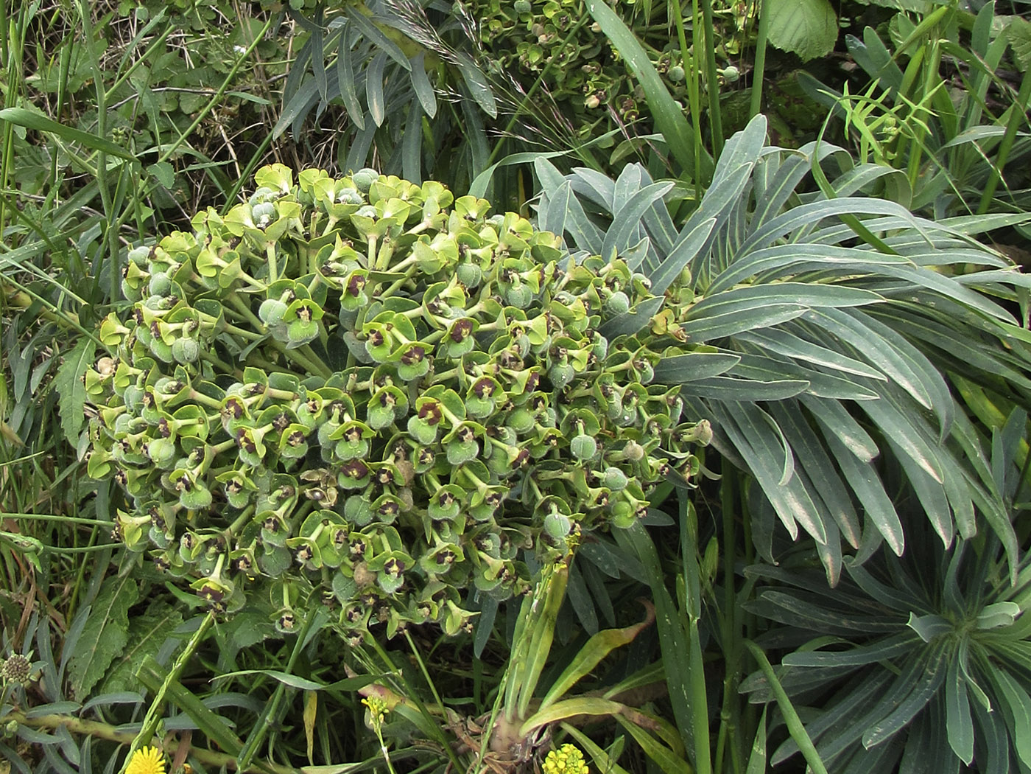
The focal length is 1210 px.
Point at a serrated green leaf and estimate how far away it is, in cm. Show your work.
Position in the image: (102, 634)
Edge pixels: (76, 696), (127, 575)
Size in the image = √((127 − 76)² + (696 − 575)²) = 131 px
True size ≈ 5.2 cm
Depth = focal length × true size ÷ size in the image = 1210 × 5.2 ÷ 131 = 48.0 cm
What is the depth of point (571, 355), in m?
0.337
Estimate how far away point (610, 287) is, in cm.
36.1
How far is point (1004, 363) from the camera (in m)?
0.403
